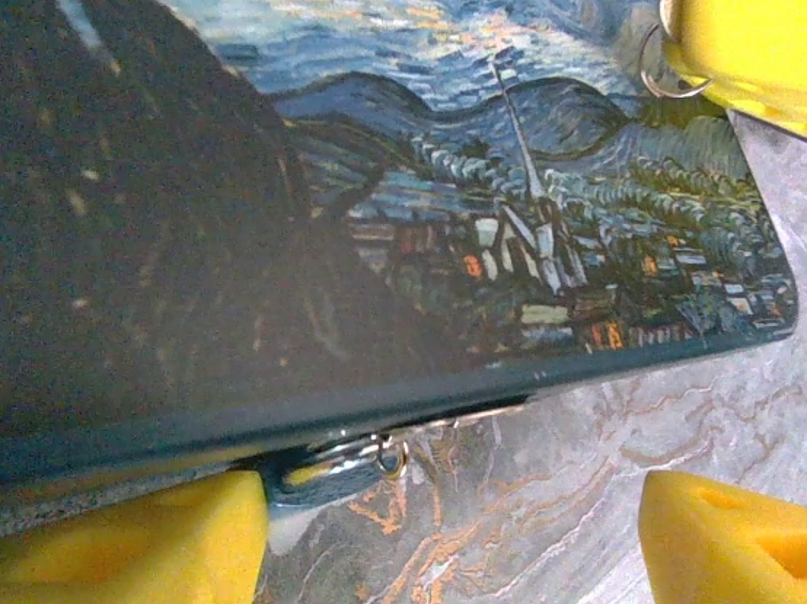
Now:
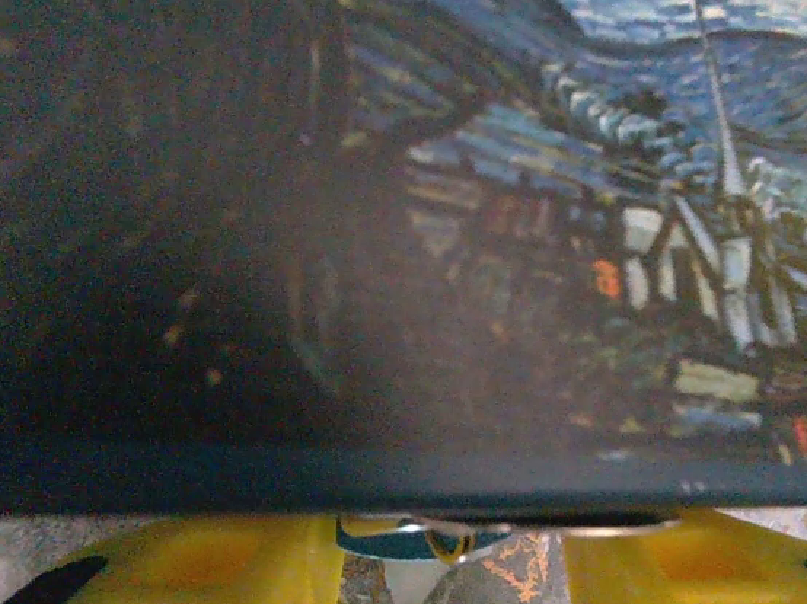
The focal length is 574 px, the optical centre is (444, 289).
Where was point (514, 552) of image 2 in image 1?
[376, 494]
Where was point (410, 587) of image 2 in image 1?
[289, 532]
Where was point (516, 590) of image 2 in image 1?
[379, 525]
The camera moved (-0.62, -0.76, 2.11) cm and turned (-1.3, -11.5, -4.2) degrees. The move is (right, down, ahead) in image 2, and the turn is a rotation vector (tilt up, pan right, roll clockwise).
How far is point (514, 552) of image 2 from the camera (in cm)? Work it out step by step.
Match in image 1: (376, 494)
Lens distortion: small
Without the rotation = (376, 494) rotated by (1.3, 11.5, 4.2) degrees = (477, 477)
Disparity in y = 477 - 552 = -75 px
Pixels from centre = 477 - 289 = 188 px
Depth = (focal length * move down - pixels from centre * move ahead) / disparity = (574 * (-0.76) - 188 * 2.11) / (-75) = (-436.24 - 396.68) / (-75) = -832.92 / (-75) = 11.1 cm
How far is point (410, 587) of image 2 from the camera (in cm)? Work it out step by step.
Match in image 1: (289, 532)
Lens distortion: small
Without the rotation = (289, 532) rotated by (1.3, 11.5, 4.2) degrees = (393, 501)
Disparity in y = 501 - 587 = -86 px
Pixels from centre = 501 - 289 = 212 px
Depth = (focal length * move down - pixels from centre * move ahead) / disparity = (574 * (-0.76) - 212 * 2.11) / (-86) = (-436.24 - 447.32) / (-86) = -883.56 / (-86) = 10.3 cm
